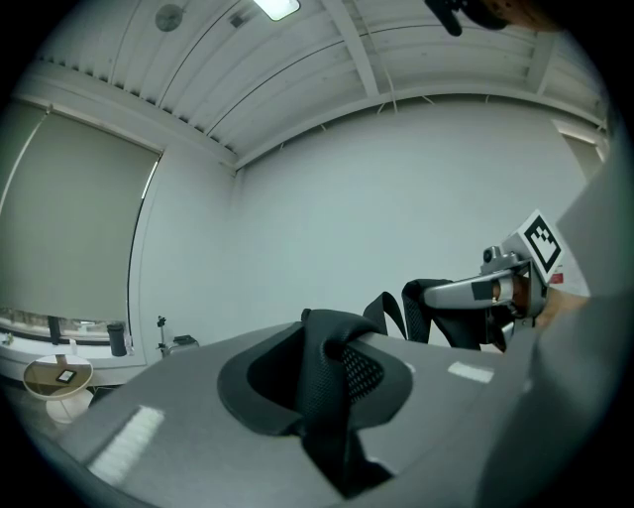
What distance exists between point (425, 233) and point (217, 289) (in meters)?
2.165

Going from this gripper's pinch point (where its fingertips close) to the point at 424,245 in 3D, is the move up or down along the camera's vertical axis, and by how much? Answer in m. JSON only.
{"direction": "up", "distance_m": 0.094}

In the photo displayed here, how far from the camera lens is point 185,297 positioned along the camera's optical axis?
1.271m

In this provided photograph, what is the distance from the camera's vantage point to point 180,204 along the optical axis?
129.8cm

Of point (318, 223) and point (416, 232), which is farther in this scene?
point (318, 223)

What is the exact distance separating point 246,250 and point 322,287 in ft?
3.407

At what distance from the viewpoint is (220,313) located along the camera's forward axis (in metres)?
1.607

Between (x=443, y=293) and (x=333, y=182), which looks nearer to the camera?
(x=443, y=293)

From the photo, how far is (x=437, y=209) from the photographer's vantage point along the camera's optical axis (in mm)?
842

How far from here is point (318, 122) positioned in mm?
1286

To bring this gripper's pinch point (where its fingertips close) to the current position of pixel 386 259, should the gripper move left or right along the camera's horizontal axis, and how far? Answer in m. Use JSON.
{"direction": "right", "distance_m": 0.473}

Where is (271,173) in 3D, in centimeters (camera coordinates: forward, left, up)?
(167.0, 53.8, 96.3)

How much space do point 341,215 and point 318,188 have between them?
37.7 centimetres

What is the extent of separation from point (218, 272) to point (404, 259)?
1.961 meters

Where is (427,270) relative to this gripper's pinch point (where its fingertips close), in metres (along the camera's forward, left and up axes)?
(0.722, -0.711, -0.067)

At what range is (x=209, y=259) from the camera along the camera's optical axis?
1578 mm

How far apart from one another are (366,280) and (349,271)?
0.450ft

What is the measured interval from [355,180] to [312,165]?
1.693 ft

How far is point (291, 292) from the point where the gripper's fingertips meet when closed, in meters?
1.211

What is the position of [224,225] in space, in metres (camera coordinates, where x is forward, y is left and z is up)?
(1.791, 1.214, 0.346)

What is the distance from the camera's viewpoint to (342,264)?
3.615 ft

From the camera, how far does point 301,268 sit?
49.44 inches

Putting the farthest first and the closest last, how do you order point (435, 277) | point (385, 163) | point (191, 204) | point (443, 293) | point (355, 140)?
1. point (191, 204)
2. point (355, 140)
3. point (385, 163)
4. point (435, 277)
5. point (443, 293)

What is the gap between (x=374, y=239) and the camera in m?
1.017

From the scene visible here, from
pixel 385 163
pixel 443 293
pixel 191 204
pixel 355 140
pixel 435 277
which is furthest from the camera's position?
pixel 191 204

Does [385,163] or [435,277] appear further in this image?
[385,163]

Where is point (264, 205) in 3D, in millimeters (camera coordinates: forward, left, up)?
(1625, 596, 527)
